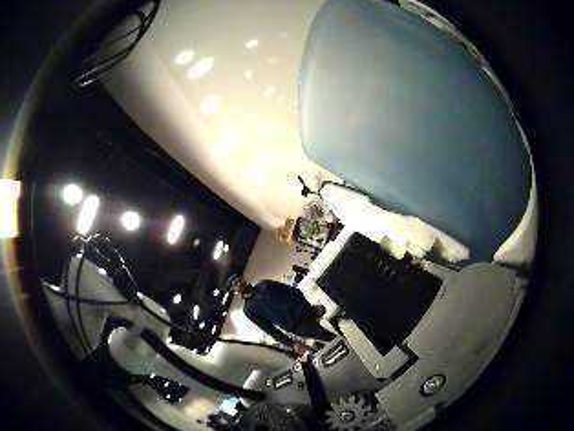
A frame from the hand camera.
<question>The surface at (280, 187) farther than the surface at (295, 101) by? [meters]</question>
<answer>1.1</answer>
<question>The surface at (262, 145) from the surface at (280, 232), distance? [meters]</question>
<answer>2.0</answer>
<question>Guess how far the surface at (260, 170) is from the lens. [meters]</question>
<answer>1.5</answer>
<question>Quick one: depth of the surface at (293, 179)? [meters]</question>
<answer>1.5</answer>
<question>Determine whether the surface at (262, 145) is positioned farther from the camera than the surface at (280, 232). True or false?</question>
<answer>false</answer>
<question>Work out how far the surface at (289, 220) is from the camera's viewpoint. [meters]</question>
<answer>2.9</answer>
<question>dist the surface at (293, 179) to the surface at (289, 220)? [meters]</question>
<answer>1.5</answer>
